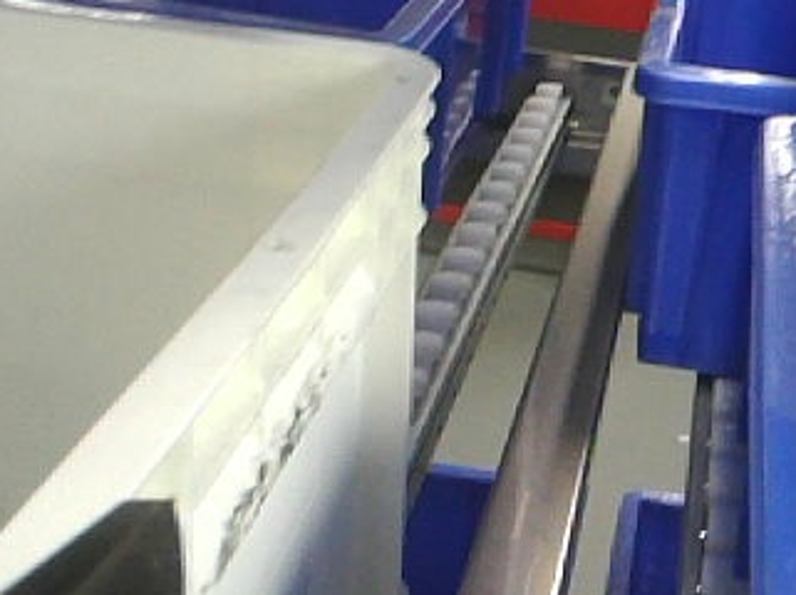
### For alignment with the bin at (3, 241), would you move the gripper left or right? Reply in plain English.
With respect to the fingers, the bin at (3, 241) is located on the left.

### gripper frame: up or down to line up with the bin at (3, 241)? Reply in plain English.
For pointing at the bin at (3, 241), the required vertical shift in the tool frame is down.

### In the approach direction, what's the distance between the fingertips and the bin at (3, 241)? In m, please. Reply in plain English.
Measured along the approach axis, the fingertips are short of the bin at (3, 241) by 0.310 m.

